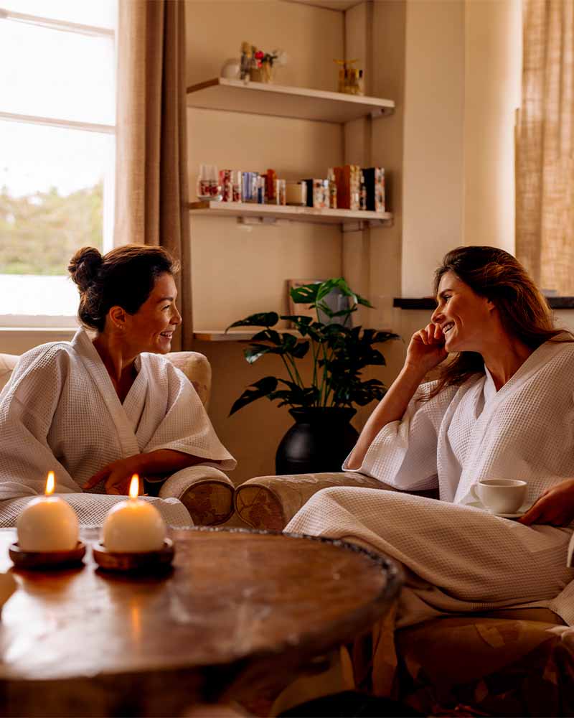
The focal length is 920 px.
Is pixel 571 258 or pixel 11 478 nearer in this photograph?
pixel 11 478

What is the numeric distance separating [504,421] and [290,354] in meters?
1.77

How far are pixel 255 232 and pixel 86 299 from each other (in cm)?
175

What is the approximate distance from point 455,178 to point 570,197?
67 cm

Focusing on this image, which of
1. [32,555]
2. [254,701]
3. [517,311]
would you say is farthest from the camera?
[517,311]

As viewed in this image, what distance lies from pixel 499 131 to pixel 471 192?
13.9 inches

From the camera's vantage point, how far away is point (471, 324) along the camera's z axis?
2.30m

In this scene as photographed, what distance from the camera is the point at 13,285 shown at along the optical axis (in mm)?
3820

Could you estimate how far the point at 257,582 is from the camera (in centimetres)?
125

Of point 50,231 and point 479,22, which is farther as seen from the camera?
point 479,22

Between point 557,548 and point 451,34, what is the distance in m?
3.10

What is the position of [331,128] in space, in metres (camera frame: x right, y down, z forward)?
(0.22, -1.14, 4.58)

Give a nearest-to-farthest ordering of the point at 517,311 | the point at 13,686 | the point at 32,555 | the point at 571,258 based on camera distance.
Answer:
the point at 13,686
the point at 32,555
the point at 517,311
the point at 571,258

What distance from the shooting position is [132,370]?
2791 millimetres

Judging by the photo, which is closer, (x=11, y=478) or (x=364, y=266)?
(x=11, y=478)

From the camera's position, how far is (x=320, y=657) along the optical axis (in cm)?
108

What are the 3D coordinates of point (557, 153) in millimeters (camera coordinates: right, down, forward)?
(1366, -1037, 4664)

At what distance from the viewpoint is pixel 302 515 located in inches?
73.5

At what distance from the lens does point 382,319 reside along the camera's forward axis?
14.5 ft

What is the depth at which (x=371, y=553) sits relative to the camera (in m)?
1.40

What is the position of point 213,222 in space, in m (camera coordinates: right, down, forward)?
(-0.33, -0.62, 4.21)

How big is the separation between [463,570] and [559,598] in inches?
8.8

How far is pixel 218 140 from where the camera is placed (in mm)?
4219
